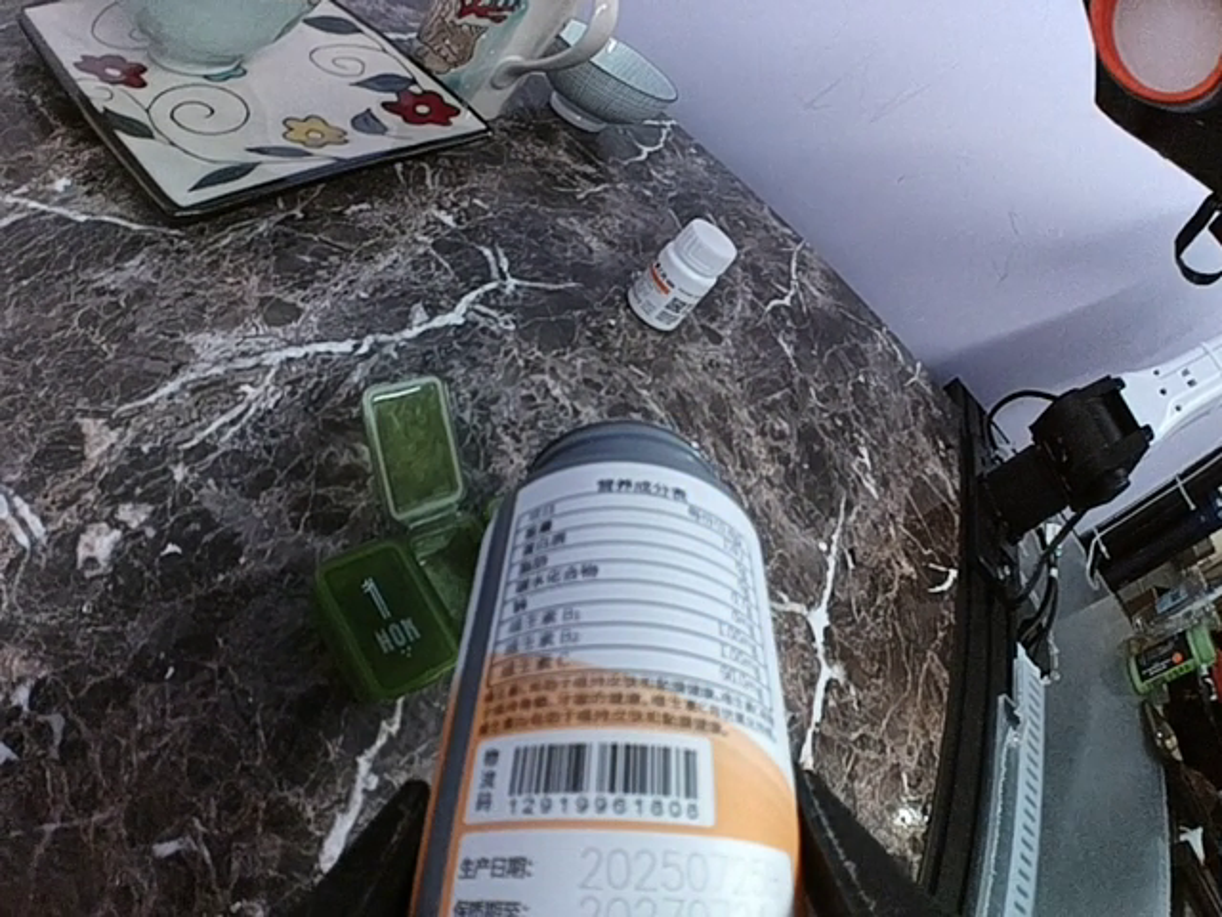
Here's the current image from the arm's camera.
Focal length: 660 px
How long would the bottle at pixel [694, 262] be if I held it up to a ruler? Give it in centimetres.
approximately 6.3 centimetres

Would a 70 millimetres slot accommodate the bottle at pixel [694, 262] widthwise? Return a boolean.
true

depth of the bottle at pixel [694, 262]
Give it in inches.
approximately 12.5 inches

